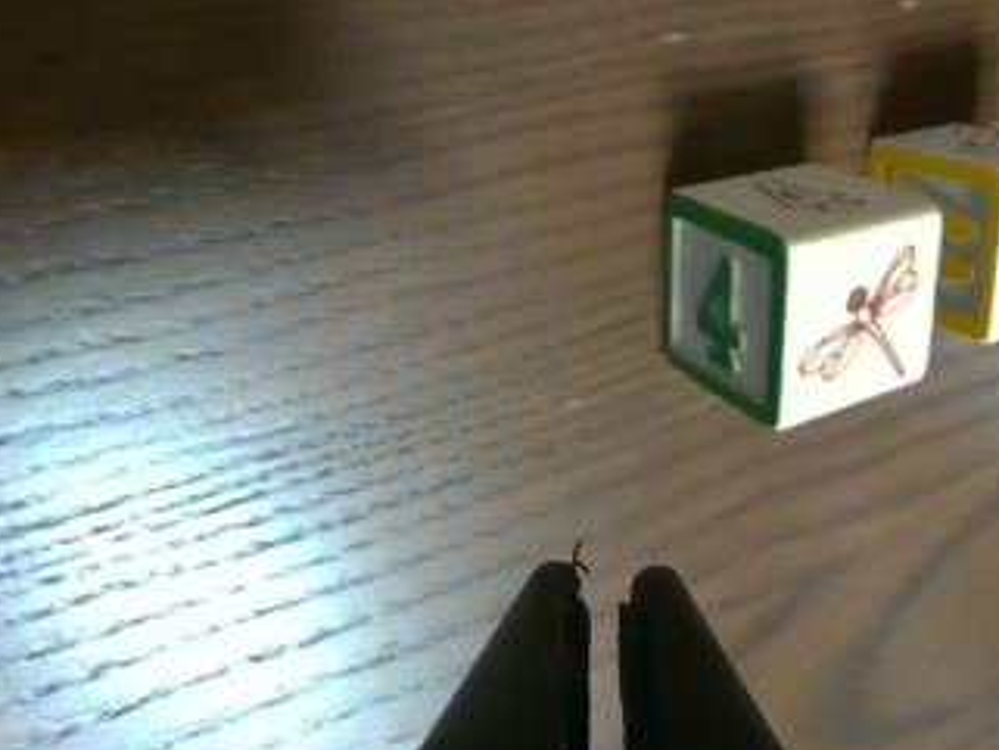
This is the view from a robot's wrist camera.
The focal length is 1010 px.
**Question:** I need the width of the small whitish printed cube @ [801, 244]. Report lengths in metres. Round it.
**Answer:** Just about 0.04 m.

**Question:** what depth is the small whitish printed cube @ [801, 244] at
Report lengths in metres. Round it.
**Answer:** Around 0.14 m.

